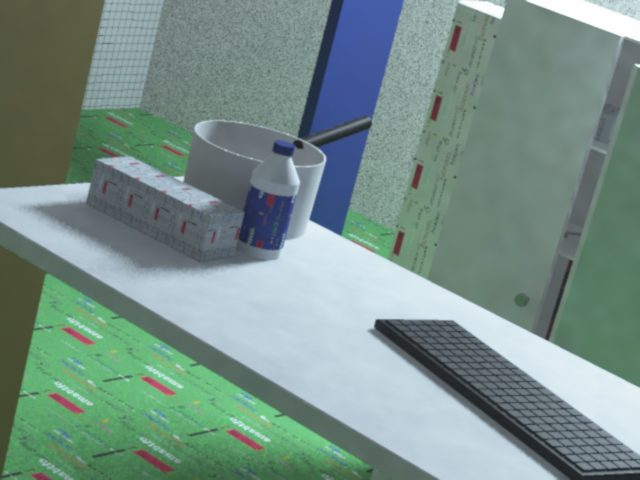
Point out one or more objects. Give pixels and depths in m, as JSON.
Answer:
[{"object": "keyboard", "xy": [514, 399], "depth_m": 2.244}, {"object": "box", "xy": [165, 208], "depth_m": 2.512}]

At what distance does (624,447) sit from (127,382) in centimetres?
208.4

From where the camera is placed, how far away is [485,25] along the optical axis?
4.244 meters

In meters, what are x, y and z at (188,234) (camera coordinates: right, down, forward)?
(-0.179, -0.007, 2.491)

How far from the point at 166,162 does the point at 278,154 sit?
3.338 metres

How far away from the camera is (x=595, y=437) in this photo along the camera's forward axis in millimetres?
2189

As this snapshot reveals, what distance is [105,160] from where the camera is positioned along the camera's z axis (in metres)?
2.587

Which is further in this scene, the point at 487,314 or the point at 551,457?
the point at 487,314

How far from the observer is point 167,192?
8.254ft

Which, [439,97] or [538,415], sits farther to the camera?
[439,97]

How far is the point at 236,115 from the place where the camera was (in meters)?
6.131

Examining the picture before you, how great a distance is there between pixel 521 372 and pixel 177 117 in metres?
4.076

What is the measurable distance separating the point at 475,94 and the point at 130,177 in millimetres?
1858

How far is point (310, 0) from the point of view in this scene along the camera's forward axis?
5893mm

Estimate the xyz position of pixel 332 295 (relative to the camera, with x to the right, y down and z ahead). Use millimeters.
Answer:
(17, 76, 2492)

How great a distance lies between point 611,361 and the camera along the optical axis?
3352 millimetres

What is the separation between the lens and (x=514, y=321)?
11.811 feet

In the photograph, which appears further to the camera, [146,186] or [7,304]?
[7,304]
